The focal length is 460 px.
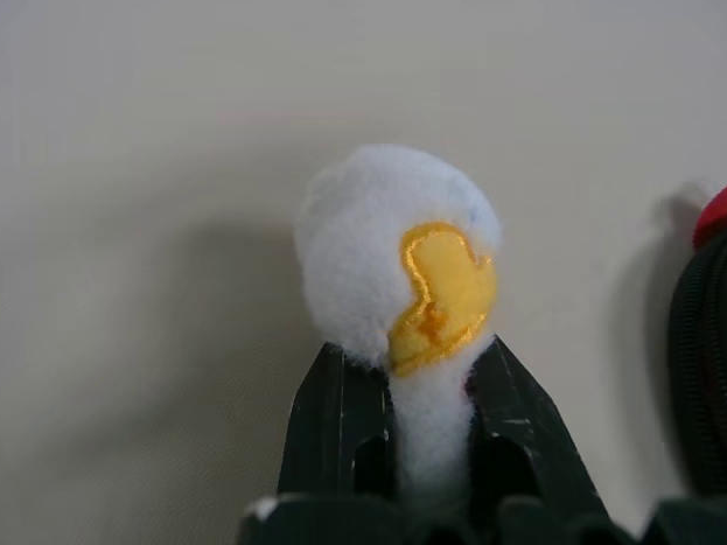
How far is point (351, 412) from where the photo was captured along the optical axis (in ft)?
0.20

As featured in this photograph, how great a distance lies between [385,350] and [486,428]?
0.02 m

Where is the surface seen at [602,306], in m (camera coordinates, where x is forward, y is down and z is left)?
(0.133, 0.010, -0.070)

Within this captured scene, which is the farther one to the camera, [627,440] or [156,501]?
[627,440]

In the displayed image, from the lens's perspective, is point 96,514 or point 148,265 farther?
point 148,265

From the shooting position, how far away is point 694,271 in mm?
138

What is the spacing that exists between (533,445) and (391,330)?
2.4 centimetres

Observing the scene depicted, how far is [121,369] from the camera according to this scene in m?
0.10

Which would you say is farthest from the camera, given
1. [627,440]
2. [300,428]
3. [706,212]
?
[706,212]

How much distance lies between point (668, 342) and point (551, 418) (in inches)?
3.64

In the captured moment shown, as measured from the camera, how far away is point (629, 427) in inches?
4.55

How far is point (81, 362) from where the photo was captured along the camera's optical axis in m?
0.10

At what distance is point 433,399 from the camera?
0.214 ft

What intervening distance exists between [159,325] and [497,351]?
77 millimetres

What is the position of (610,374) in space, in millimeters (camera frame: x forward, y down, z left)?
(122, 28, -67)

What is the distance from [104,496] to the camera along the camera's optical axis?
0.09 metres

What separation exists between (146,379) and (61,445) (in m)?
0.02

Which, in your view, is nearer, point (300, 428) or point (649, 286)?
point (300, 428)

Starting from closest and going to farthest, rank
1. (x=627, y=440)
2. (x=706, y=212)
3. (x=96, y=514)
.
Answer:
(x=96, y=514) → (x=627, y=440) → (x=706, y=212)

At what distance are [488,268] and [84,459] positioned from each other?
8.8 cm

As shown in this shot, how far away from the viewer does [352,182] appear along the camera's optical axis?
73 millimetres

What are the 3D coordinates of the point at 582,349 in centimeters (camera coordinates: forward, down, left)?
(12.5, 2.1, -6.0)

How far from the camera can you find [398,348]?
0.218 ft
